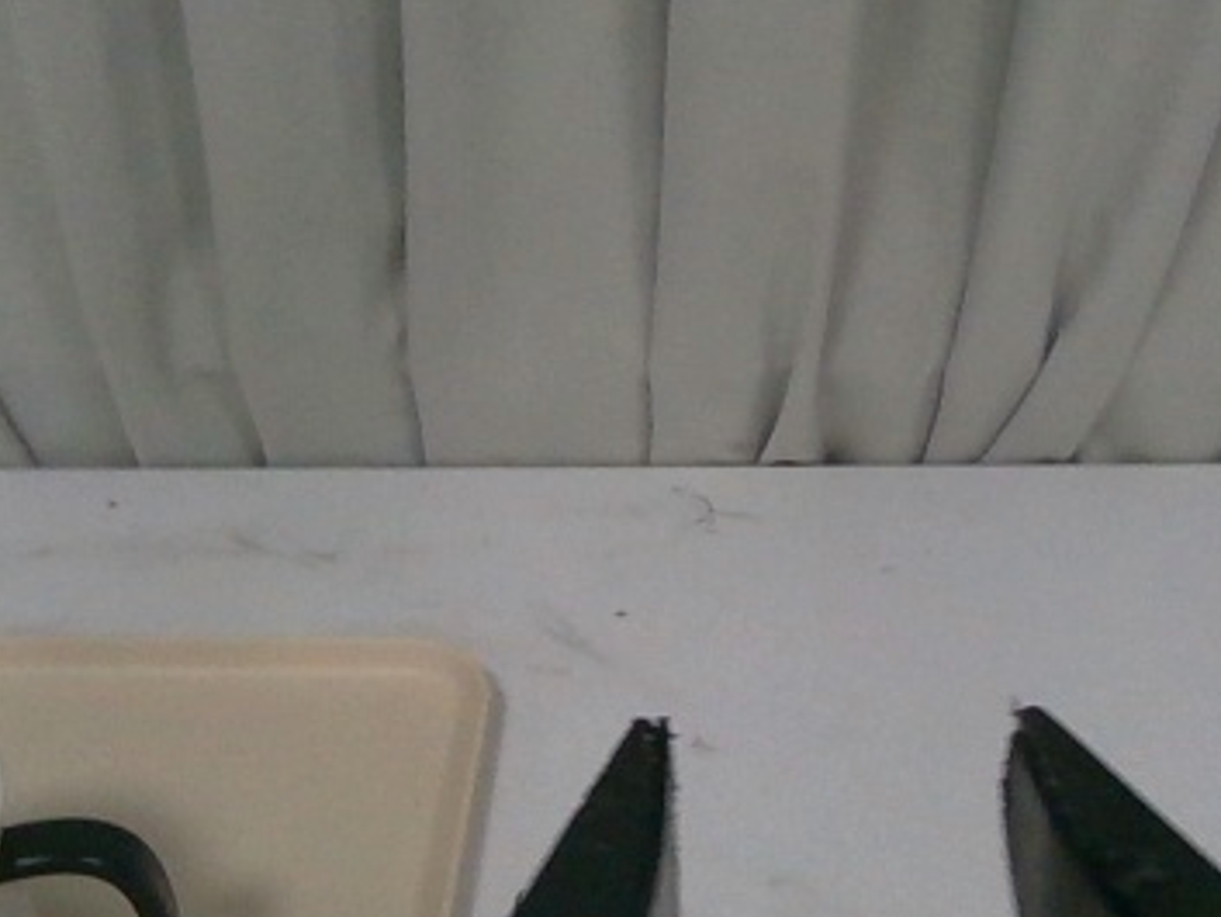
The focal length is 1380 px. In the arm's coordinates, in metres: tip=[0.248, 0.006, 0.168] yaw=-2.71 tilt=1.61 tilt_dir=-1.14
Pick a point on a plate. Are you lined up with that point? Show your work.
Plate: pixel (323, 780)
Where the gripper would land if lowered vertically: below the picture
Error right in the picture ≈ -0.124 m
Error up in the picture ≈ 0.268 m
Picture right, in the arm's axes = (cos(yaw), sin(yaw)) = (cos(-2.71), sin(-2.71)) = (-0.908, -0.418)
Picture up, in the arm's axes = (-sin(yaw), cos(yaw)) = (0.418, -0.908)
Move = error right * picture right + error up * picture up = -0.124 * (-0.908, -0.418) + 0.268 * (0.418, -0.908) = (0.225, -0.192) m
Goal = tip + move = (0.248, 0.006) + (0.225, -0.192) = (0.473, -0.186) m
Distance to move = sqrt(0.225^2 + (-0.192)^2) = 0.296 m
Lined up (within 0.02 m)? 0.296 >= 0.02, so no
